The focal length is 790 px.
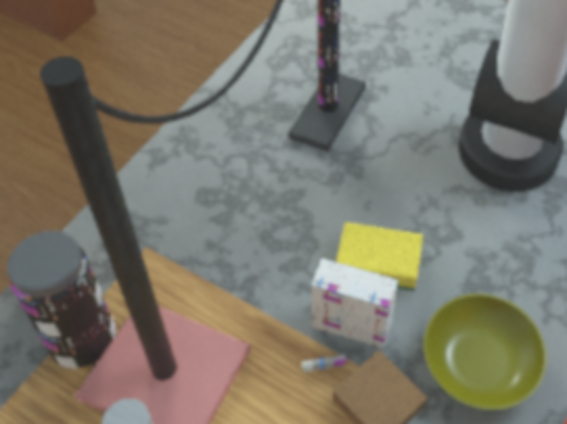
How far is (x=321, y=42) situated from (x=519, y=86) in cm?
23.5

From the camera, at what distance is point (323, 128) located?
38.60 inches

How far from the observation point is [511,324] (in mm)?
818

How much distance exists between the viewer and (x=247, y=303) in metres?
0.863

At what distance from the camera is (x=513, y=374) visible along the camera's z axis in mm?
796

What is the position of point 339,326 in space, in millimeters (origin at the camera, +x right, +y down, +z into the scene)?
(59, 115, 821)

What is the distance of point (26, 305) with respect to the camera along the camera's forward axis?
0.733 meters

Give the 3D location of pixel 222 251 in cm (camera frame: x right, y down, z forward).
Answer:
(-6.5, 4.2, 90.2)

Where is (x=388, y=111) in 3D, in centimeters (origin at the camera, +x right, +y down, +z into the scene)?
(13.6, -13.0, 101.3)

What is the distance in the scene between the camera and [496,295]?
33.58 inches

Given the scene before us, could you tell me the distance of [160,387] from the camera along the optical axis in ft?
2.625

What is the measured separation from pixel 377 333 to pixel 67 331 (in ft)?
0.957

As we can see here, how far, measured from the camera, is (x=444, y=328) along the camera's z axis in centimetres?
82.0

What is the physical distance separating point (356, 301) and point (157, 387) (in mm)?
207

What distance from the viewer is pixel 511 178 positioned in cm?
90.5
